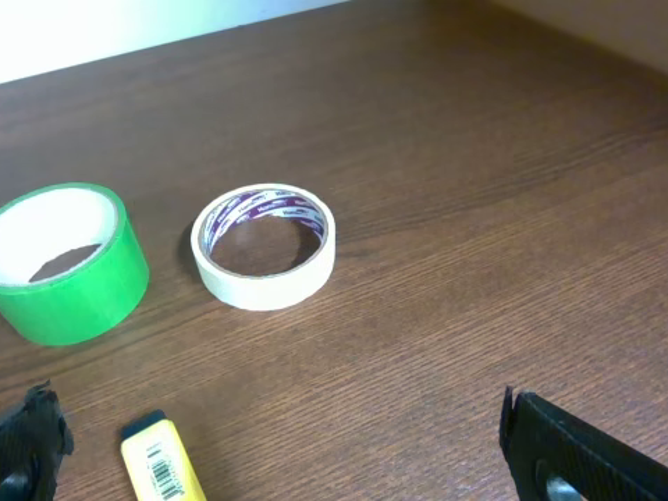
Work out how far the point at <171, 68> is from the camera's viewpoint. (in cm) Roughly 49.5 centimeters.
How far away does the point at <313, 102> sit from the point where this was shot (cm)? Roughly 44.0 centimeters.
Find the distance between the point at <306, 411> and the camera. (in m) Roughly 0.227 meters.
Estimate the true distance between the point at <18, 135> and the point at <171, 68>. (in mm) Roughly 179 millimeters.
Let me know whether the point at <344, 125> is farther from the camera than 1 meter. No.
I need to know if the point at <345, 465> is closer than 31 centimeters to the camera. Yes.
